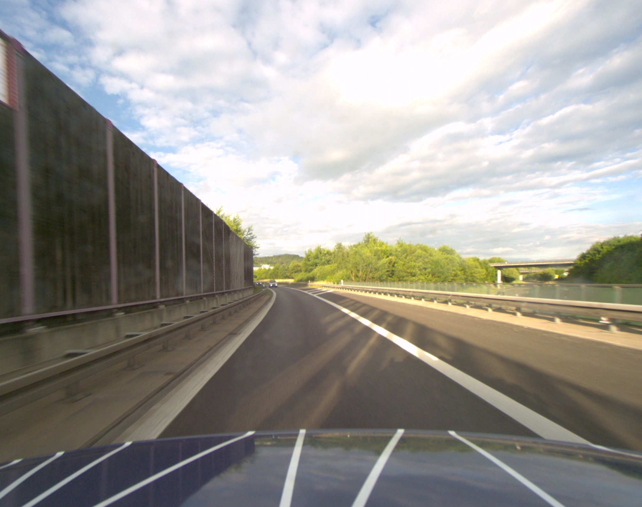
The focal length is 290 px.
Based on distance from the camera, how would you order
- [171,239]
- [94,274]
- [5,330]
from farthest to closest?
1. [171,239]
2. [94,274]
3. [5,330]

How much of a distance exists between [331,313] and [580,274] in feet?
299

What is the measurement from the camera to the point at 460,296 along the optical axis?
464 inches

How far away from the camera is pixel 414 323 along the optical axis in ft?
32.1

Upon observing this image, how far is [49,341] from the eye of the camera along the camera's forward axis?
4.10m

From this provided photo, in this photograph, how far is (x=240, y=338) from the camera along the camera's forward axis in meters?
8.45

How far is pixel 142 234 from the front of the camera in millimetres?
7260

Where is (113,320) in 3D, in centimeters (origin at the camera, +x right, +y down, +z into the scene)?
(-443, 143, 580)

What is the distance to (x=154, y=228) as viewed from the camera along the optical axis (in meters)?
7.92

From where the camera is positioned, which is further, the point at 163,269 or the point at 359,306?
the point at 359,306

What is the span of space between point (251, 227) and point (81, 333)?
143 ft

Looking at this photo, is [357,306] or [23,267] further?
[357,306]

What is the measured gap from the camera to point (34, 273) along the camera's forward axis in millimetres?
4119

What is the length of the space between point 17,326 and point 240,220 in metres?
42.3

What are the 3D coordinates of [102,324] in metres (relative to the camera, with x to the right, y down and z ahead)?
(-4.49, 1.45, 5.54)

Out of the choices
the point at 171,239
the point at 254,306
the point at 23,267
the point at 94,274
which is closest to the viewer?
the point at 23,267

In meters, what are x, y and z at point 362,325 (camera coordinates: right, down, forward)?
(1.35, 2.44, 9.64)

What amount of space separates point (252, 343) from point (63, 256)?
14.9 ft

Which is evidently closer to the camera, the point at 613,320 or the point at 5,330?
the point at 5,330

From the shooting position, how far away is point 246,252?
24.9 metres

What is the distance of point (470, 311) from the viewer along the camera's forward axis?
11545mm

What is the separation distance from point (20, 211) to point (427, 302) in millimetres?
15815

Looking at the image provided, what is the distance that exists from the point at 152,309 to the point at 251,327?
3.76 metres
